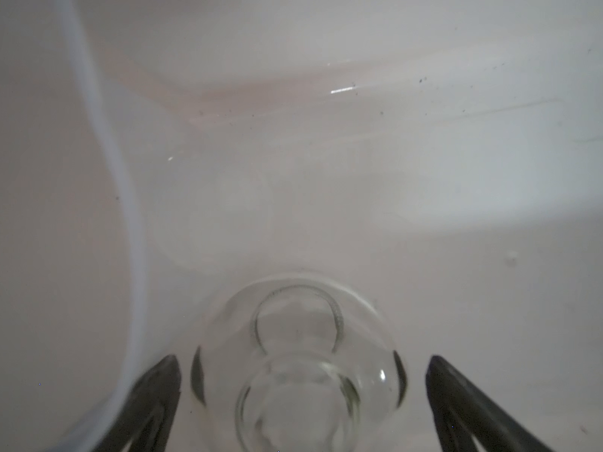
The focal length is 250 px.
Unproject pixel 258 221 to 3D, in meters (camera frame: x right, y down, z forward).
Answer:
(-0.022, -0.002, 0.129)

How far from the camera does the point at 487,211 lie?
0.407 feet

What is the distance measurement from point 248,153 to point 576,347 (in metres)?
0.192

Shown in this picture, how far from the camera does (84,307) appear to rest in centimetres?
14.1

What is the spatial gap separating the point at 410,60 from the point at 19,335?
9.93 inches

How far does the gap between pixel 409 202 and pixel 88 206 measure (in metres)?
0.165

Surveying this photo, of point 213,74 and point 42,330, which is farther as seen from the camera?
point 42,330

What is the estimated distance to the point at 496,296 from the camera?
0.425 ft

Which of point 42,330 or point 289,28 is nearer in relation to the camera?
point 289,28

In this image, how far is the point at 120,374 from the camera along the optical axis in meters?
0.147

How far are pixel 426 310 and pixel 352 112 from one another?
10.1 cm

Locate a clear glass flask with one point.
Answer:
[301, 325]

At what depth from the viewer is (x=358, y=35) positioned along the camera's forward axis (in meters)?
0.114

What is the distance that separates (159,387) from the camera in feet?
0.268

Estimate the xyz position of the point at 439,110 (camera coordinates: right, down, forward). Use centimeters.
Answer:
(6.4, -5.0, 11.8)

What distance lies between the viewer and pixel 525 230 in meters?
0.125

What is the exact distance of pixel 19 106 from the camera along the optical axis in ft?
0.420

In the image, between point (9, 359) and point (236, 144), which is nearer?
point (236, 144)
